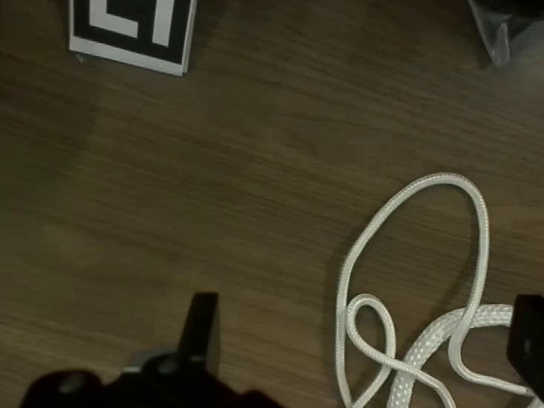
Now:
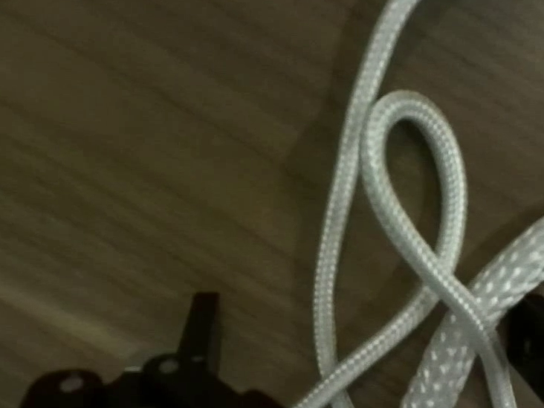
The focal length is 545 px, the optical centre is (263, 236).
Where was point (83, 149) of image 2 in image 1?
[229, 335]
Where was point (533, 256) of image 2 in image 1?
[427, 343]
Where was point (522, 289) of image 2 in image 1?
[424, 357]
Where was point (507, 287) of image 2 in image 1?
[418, 357]
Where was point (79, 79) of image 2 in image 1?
[224, 309]
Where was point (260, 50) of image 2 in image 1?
[294, 284]
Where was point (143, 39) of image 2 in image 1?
[247, 290]
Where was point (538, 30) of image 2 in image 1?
[403, 255]
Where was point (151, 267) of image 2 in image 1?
[265, 376]
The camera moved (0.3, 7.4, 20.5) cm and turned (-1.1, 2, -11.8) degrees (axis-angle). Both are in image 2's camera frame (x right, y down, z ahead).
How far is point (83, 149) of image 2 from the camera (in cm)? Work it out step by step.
In image 1: (229, 335)
Lens distortion: small
Corrected for the turn = (229, 335) rotated by (1.1, -2, 11.8) degrees = (192, 314)
Disparity in y = 314 - 149 = 165 px
Pixels from centre = 314 - 236 = 78 px
Depth = (focal length · move down - pixels from centre · move ahead) / disparity = (545 · 7.4 - 78 · 20.5) / 165 = (4033 - 1599) / 165 = 2434 / 165 = 14.8 cm
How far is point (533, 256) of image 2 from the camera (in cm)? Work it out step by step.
In image 1: (427, 343)
Lens distortion: small
Corrected for the turn = (427, 343) rotated by (1.1, -2, 11.8) degrees = (382, 360)
Disparity in x = 382 - 533 = -151 px
Pixels from centre = 382 - 263 = 119 px
Depth = (focal length · move right - pixels from centre · move ahead) / disparity = (545 · 0.3 - 119 · 20.5) / (-151) = (163.5 - 2439.5) / (-151) = -2276 / (-151) = 15.1 cm
